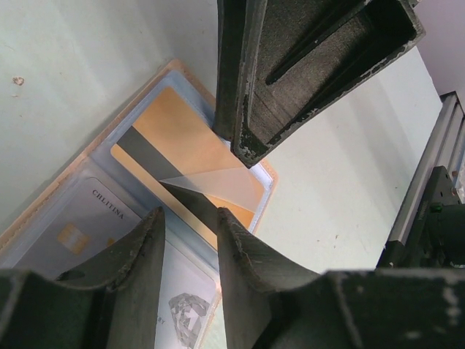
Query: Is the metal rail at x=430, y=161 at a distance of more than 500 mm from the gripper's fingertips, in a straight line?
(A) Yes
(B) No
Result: (B)
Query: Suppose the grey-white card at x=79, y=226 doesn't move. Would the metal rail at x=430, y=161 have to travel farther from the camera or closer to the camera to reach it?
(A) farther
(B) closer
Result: (B)
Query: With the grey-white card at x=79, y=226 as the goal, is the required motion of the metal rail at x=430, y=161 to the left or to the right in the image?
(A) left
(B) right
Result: (A)
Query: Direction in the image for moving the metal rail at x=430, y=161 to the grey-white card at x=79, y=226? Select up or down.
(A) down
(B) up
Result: (A)
